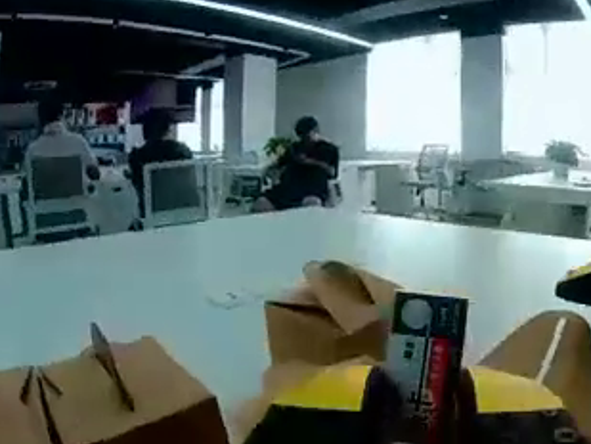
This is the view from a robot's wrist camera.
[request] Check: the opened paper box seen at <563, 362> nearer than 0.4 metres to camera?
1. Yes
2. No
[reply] 1
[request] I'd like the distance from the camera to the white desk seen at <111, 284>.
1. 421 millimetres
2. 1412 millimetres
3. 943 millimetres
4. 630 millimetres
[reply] 4
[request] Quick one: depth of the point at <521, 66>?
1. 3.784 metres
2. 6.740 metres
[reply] 1
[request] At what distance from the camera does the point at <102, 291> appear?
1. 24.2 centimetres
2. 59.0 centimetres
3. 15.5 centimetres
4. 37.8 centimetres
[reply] 2
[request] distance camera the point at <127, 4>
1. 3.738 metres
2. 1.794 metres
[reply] 1
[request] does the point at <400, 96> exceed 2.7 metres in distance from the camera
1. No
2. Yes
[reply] 2
